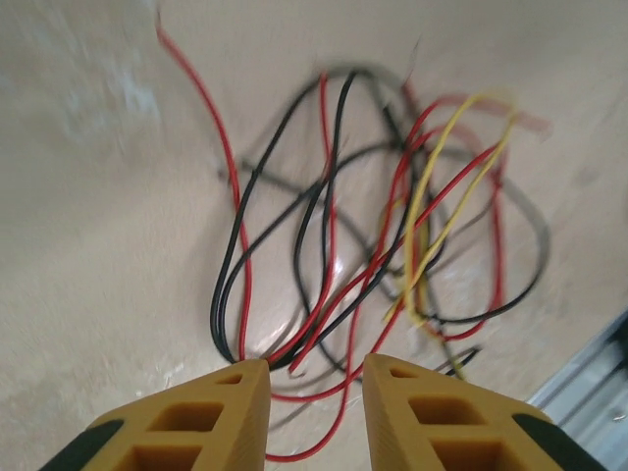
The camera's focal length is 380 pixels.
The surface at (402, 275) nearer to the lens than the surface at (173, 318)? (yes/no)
no
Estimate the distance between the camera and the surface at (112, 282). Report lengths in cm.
17.9
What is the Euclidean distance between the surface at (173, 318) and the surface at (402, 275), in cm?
13.3
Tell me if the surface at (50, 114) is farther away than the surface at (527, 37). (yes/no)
no
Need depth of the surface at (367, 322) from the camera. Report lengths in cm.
23.1
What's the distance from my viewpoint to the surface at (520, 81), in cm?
25.4
